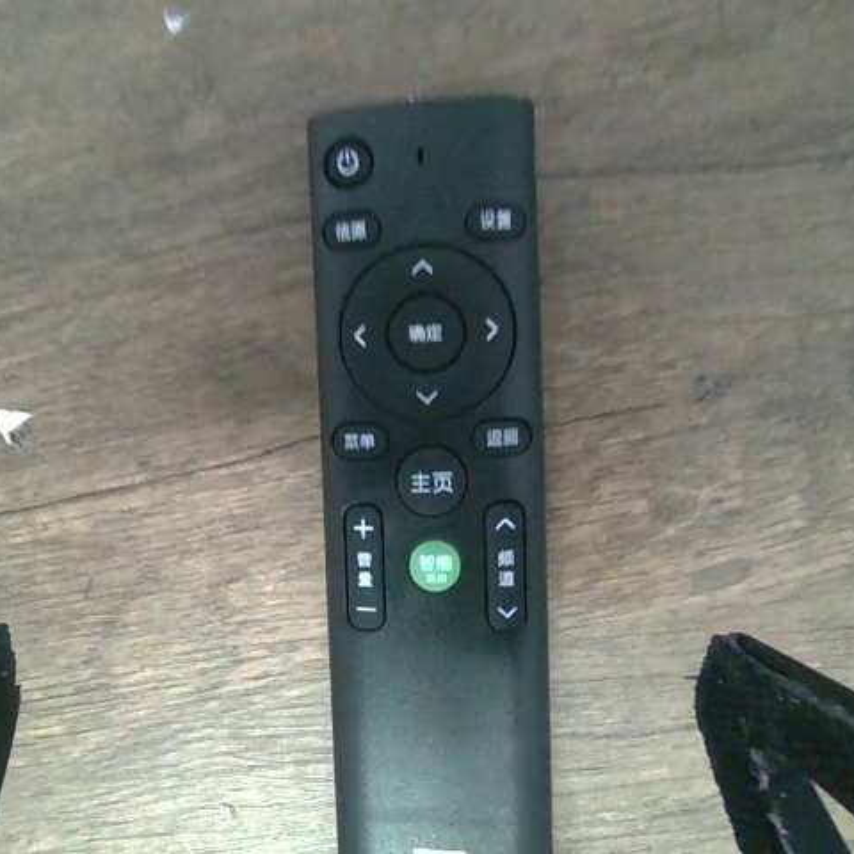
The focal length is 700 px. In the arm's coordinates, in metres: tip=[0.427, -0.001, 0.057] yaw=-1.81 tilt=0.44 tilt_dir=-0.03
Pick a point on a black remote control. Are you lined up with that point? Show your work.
Black remote control: pixel (422, 187)
Going straight down, the gripper lands at: (383, 623)
Gap right in the picture ≈ 0.006 m
Gap up in the picture ≈ 0.075 m
Picture right, in the arm's axes = (cos(yaw), sin(yaw)) = (cos(-1.81), sin(-1.81)) = (-0.237, -0.972)
Picture up, in the arm's axes = (-sin(yaw), cos(yaw)) = (0.972, -0.237)
Move = gap right × picture right + gap up × picture up = 0.006 × (-0.237, -0.972) + 0.075 × (0.972, -0.237) = (0.071, -0.024) m
Goal = tip + move = (0.427, -0.001) + (0.071, -0.024) = (0.498, -0.025) m
Distance to move = √(0.071² + (-0.024)²) = 0.075 m
Lined up (within 0.02 m)? 0.075 ≥ 0.02, so no
